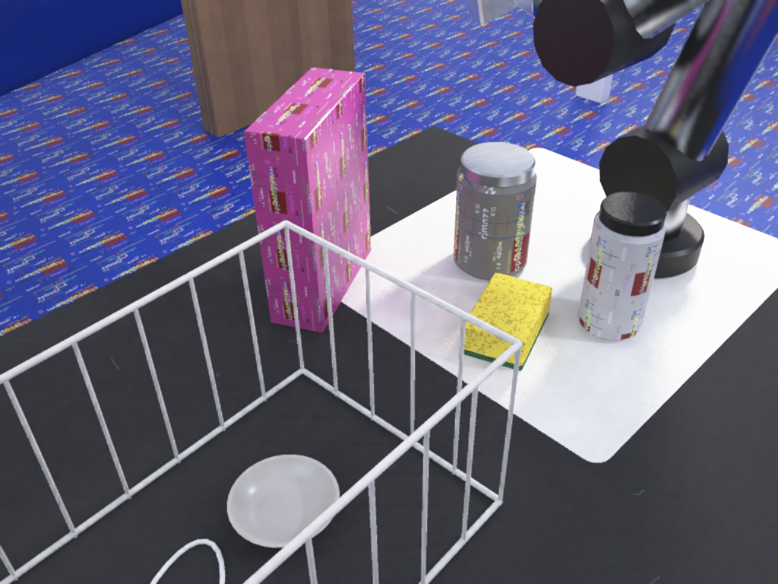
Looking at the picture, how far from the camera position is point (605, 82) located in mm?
2821

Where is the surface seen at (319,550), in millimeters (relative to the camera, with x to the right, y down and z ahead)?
(-53, 198, 577)

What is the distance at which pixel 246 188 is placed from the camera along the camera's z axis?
7.827 ft

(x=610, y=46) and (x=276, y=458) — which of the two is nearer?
(x=276, y=458)

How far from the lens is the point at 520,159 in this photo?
792 millimetres

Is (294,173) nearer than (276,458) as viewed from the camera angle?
No

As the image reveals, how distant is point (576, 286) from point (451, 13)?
10.635ft

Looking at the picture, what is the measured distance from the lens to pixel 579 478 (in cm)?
62.7

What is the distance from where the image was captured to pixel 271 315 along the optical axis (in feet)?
2.579

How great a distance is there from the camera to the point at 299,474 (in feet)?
2.042

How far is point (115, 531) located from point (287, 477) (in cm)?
13.9

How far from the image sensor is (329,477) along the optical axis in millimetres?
607

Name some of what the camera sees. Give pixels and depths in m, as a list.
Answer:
- sponge (510, 315): 0.738 m
- bowl (280, 499): 0.610 m

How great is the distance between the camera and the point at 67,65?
3259 millimetres

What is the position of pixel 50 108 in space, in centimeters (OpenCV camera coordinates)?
(-131.1, -71.1, 290.5)

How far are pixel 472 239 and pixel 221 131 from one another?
80.47 inches

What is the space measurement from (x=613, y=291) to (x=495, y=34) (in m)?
3.043

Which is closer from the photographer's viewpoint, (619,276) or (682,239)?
(619,276)
